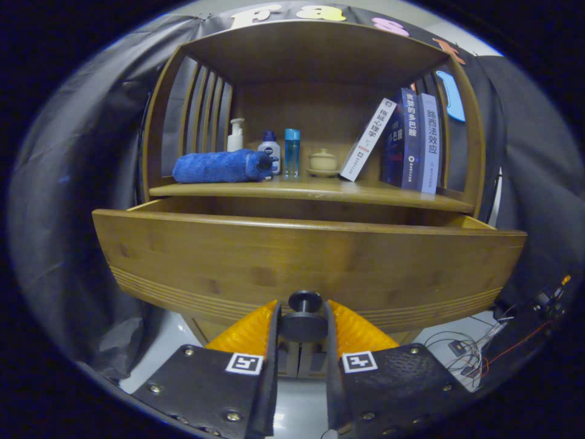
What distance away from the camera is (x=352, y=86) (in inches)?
18.75

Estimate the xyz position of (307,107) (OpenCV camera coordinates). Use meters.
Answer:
(0.040, -0.395, 0.518)

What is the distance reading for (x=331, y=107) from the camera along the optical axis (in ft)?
1.677

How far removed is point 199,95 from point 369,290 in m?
0.530

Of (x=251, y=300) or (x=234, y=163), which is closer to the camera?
(x=251, y=300)

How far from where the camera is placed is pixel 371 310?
0.488 ft

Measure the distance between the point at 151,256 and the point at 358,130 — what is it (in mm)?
609

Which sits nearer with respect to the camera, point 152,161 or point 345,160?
point 152,161

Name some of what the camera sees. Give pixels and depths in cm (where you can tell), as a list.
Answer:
- cup [323, 161]: 46.6 cm
- knob [304, 301]
- bench [251, 189]: 25.3 cm

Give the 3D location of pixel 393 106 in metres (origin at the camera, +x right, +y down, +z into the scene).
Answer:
(0.224, -0.301, 0.340)

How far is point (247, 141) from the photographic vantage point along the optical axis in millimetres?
569

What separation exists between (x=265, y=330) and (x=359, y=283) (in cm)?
8.5

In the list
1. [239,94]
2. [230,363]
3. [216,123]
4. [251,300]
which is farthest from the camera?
[239,94]

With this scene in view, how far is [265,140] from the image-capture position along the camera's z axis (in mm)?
499

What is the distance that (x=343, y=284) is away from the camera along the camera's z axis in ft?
0.471

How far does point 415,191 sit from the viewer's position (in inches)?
12.79

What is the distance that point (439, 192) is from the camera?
323 millimetres

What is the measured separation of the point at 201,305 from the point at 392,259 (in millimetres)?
183
